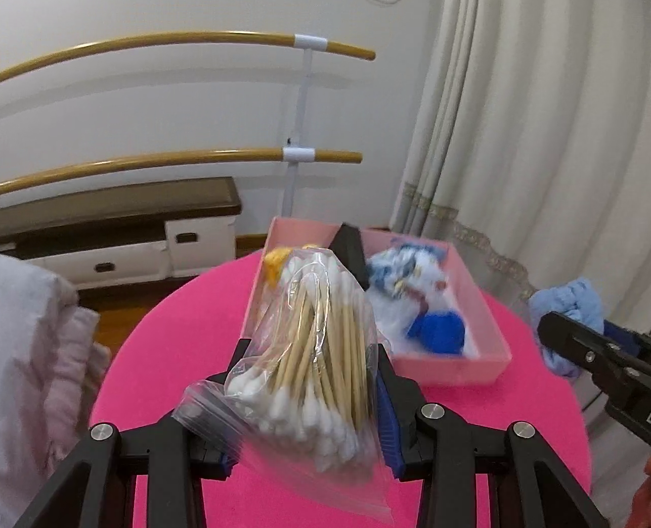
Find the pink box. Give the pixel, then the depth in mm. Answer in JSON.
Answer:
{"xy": [456, 368], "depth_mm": 322}

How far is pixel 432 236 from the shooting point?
5.234ft

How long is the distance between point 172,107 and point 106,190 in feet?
1.62

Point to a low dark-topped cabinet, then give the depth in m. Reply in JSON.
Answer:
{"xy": [106, 216], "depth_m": 1.052}

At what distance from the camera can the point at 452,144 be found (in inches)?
51.87

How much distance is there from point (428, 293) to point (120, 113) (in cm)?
140.7

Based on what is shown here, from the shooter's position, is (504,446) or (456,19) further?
(456,19)

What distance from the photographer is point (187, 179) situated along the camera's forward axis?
1.39m

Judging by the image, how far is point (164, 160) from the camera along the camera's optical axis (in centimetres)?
102.9

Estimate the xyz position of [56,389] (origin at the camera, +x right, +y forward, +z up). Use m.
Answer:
(-0.467, 0.374, -0.218)

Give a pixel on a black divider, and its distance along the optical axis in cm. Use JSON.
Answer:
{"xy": [349, 241], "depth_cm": 45.9}

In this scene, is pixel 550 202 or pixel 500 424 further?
pixel 550 202

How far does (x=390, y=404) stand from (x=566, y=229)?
3.761ft

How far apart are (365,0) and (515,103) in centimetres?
83.8

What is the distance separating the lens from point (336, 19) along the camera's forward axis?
115.4cm

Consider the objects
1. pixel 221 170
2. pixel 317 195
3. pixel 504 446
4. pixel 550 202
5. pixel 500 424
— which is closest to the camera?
pixel 504 446

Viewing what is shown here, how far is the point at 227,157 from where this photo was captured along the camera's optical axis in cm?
111.7

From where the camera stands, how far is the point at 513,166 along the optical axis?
107.7 centimetres

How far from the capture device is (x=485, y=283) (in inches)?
51.20

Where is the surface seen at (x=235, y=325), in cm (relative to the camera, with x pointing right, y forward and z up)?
(-10.8, 37.1, -7.4)
